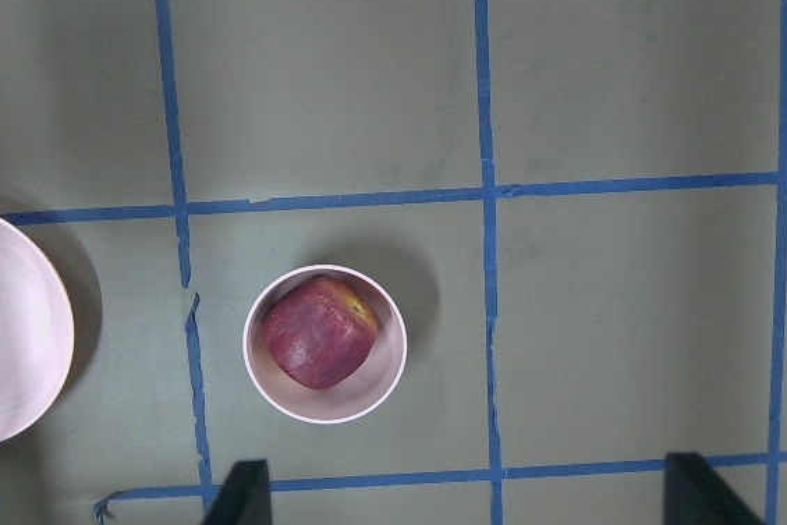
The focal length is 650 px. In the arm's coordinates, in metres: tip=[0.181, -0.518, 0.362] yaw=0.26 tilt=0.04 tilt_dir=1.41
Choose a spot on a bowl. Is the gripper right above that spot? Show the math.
Bowl: pixel (361, 393)
Going straight down, the gripper lands at: (424, 275)
Gap right in the image ≈ -0.052 m
Gap up in the image ≈ -0.091 m
Image right, in the arm's axes = (cos(yaw), sin(yaw)) = (cos(0.26), sin(0.26)) = (0.966, 0.257)
Image up, in the arm's axes = (-sin(yaw), cos(yaw)) = (-0.257, 0.966)
Move = gap right · image right + gap up · image up = -0.052 · (0.966, 0.257) + (-0.091) · (-0.257, 0.966) = (-0.027, -0.101) m
Goal = tip + move = (0.181, -0.518) + (-0.027, -0.101) = (0.154, -0.619) m
Length of the move = √((-0.027)² + (-0.101)²) = 0.105 m
Lined up (within 0.02 m)? 0.105 ≥ 0.02, so no
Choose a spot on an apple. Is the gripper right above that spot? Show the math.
Apple: pixel (321, 330)
Going straight down, the gripper lands at: (424, 275)
Gap right in the image ≈ -0.079 m
Gap up in the image ≈ -0.035 m
Image right, in the arm's axes = (cos(yaw), sin(yaw)) = (cos(0.26), sin(0.26)) = (0.966, 0.257)
Image up, in the arm's axes = (-sin(yaw), cos(yaw)) = (-0.257, 0.966)
Move = gap right · image right + gap up · image up = -0.079 · (0.966, 0.257) + (-0.035) · (-0.257, 0.966) = (-0.067, -0.054) m
Goal = tip + move = (0.181, -0.518) + (-0.067, -0.054) = (0.114, -0.572) m
Length of the move = √((-0.067)² + (-0.054)²) = 0.086 m
Lined up (within 0.02 m)? 0.086 ≥ 0.02, so no
